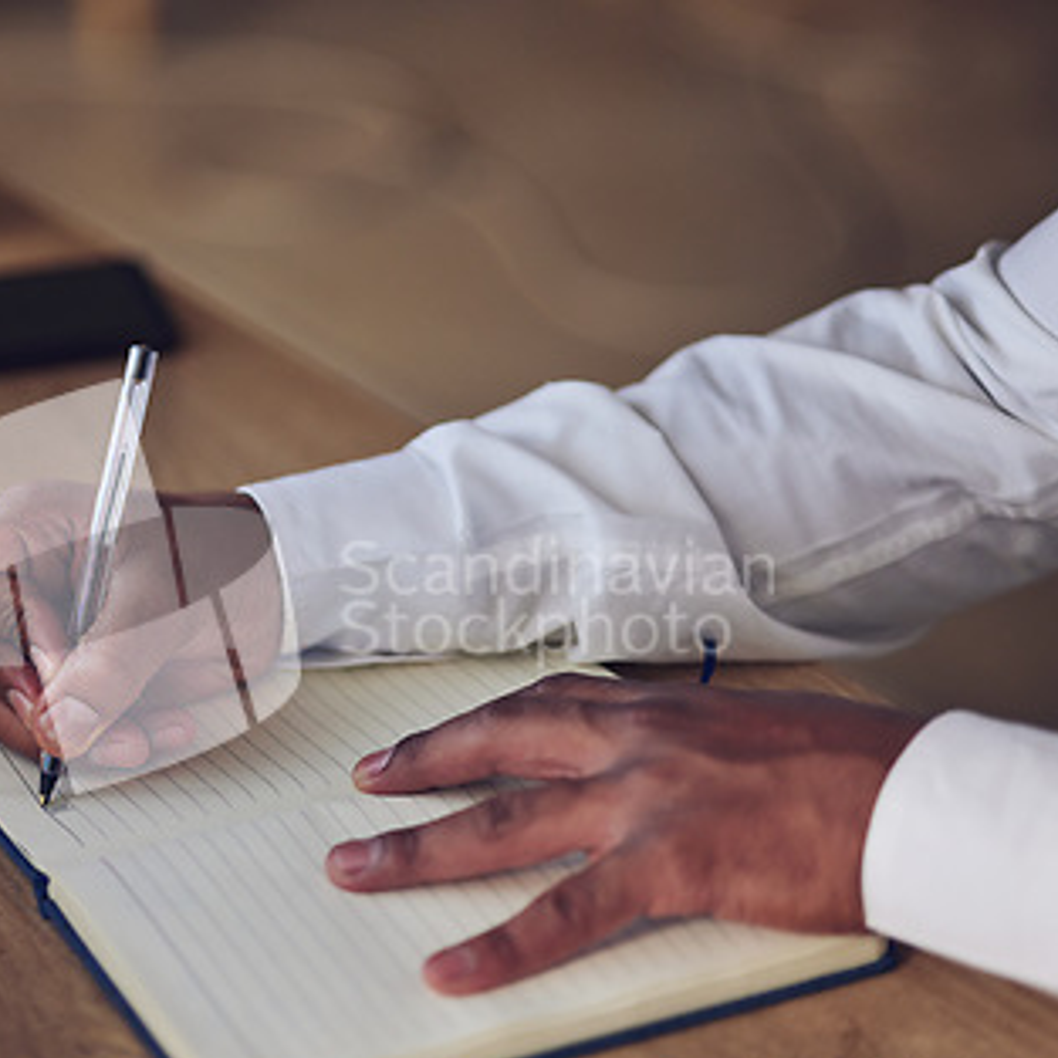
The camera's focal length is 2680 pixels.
(1) Please report the distance between the lens and the silver pen. A rough figure will do.
Solution: Approximately 697 mm
